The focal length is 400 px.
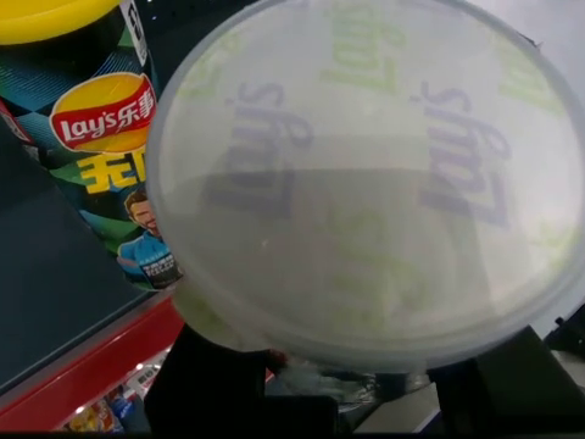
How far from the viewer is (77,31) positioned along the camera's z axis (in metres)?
0.139

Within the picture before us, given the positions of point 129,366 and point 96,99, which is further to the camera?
point 129,366

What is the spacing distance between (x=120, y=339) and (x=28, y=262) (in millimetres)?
96

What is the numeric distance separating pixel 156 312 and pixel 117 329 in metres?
0.027

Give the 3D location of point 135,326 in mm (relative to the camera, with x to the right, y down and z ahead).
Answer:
(-109, 75, 283)

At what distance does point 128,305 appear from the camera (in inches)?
11.22

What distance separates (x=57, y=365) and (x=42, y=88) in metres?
0.191

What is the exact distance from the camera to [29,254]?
0.309 metres

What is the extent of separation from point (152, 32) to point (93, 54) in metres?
0.373

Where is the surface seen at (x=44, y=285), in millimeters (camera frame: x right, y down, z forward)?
(-178, 48, 294)

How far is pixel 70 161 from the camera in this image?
18.6 centimetres

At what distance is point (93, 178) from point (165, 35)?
341mm

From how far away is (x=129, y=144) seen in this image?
7.40 inches

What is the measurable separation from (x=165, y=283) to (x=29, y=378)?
98 millimetres

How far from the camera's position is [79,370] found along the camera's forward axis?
270 millimetres

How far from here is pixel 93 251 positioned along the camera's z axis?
1.017 ft

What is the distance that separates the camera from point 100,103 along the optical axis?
0.539 ft

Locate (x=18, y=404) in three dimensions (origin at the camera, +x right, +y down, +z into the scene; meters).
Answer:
(-0.170, 0.115, 0.254)

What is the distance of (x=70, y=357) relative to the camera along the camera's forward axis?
0.266 metres
